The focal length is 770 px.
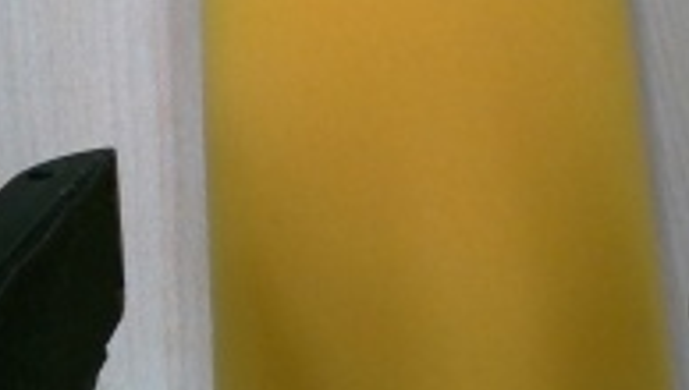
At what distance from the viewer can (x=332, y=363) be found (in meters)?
0.123

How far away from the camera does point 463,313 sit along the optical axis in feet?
0.400

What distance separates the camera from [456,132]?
4.88 inches

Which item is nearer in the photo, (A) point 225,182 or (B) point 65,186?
(B) point 65,186

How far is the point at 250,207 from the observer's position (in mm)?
125

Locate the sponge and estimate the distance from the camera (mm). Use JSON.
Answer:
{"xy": [435, 189], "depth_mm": 123}

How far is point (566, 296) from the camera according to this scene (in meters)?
0.122

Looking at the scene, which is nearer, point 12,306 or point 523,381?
point 12,306

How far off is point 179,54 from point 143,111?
0.046 ft

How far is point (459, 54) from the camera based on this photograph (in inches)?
4.92

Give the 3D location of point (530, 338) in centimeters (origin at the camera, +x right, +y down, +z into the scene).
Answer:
(2.9, 2.2, 12.1)

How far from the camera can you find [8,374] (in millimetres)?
69

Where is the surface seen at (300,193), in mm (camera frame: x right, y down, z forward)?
(-7, 0, 125)

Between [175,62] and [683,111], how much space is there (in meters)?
0.104

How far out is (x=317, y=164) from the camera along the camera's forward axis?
12.5 cm

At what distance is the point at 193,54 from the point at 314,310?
6.5 cm

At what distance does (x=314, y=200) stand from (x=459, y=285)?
2.6cm

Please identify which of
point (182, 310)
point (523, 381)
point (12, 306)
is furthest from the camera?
point (182, 310)
